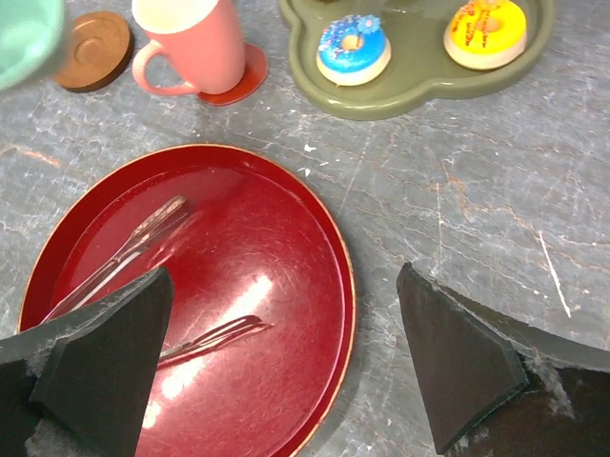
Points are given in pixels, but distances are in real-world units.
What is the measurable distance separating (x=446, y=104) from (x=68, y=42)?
1.016 ft

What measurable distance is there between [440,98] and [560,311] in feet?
0.686

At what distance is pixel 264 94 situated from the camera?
42.3 cm

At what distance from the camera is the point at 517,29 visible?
36.2 centimetres

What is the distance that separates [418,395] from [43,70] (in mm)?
333

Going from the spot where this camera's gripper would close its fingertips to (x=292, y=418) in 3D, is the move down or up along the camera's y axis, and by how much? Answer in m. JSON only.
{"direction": "down", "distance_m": 0.131}

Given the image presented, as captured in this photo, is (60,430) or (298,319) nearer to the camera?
(60,430)

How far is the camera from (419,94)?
37.8 cm

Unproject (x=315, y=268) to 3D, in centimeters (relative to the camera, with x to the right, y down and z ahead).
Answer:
(0.8, 3.4, 35.4)

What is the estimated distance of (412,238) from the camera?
0.352 metres

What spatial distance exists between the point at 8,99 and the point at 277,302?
0.425 m

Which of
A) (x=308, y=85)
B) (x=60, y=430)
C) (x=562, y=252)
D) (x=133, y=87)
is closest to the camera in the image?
(x=60, y=430)

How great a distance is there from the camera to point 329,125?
399 mm

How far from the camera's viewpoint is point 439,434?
0.111 meters

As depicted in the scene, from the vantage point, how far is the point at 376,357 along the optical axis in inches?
12.89

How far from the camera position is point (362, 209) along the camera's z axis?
1.205 ft

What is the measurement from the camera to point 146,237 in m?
0.368

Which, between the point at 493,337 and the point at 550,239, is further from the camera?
the point at 550,239

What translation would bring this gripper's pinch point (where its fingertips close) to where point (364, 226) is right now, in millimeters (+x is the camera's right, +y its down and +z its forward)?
(59, -19, 213)

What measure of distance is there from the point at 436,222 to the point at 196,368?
0.237 metres

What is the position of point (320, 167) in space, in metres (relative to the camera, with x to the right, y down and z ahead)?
(0.014, -0.057, 0.387)

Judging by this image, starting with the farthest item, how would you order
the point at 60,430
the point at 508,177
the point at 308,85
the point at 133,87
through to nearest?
the point at 133,87 > the point at 308,85 > the point at 508,177 > the point at 60,430

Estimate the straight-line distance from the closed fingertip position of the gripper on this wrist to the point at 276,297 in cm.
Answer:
20.7

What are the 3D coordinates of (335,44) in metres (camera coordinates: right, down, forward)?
(0.028, -0.172, 0.385)

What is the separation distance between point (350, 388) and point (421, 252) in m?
0.125

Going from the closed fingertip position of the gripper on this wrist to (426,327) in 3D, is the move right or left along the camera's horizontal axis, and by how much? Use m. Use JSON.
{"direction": "right", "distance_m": 0.043}

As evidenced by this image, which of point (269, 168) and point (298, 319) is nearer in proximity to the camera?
point (298, 319)
